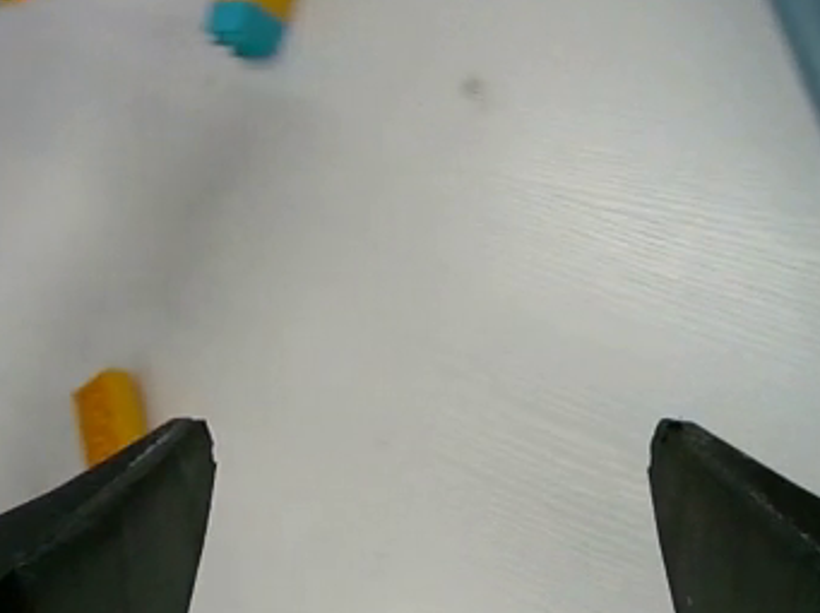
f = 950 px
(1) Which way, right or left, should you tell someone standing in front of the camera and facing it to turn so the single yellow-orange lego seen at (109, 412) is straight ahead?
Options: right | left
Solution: right
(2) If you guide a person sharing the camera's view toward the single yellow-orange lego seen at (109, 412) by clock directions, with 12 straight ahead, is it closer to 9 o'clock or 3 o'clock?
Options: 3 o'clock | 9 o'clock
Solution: 9 o'clock
